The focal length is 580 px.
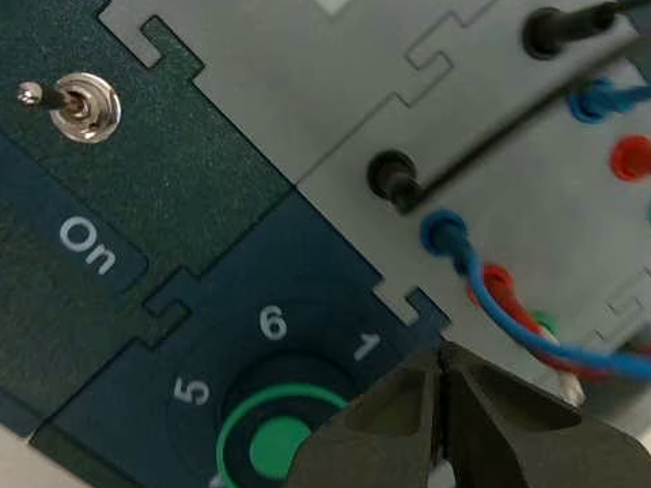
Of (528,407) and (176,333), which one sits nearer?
(528,407)

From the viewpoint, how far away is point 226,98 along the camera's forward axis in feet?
0.51

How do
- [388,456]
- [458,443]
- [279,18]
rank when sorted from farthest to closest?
[279,18] > [458,443] > [388,456]

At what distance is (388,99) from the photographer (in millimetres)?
156

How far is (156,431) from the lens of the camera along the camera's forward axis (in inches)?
7.09

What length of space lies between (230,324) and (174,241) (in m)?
0.03

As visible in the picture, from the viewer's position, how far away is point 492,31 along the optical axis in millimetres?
152

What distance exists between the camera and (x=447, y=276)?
0.17m

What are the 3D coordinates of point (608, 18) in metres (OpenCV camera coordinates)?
(0.062, -0.050, 0.121)

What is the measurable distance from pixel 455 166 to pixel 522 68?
32mm

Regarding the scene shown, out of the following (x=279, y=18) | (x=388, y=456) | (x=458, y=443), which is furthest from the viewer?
(x=279, y=18)

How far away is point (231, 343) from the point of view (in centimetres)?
17.3

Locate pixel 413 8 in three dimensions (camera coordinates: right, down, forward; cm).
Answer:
(2.3, -6.1, 15.0)

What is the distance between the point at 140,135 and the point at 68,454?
0.323 feet

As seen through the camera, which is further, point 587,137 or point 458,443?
point 587,137

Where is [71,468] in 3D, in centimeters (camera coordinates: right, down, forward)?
(-7.5, 6.8, 18.3)

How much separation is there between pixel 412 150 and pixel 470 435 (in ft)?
0.28

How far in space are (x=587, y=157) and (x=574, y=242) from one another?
0.086 feet

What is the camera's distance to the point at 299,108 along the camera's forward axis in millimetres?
156

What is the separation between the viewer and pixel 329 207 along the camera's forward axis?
0.16 meters

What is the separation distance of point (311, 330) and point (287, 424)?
28 millimetres

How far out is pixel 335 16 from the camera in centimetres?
15.1

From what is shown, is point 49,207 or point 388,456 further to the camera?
point 49,207
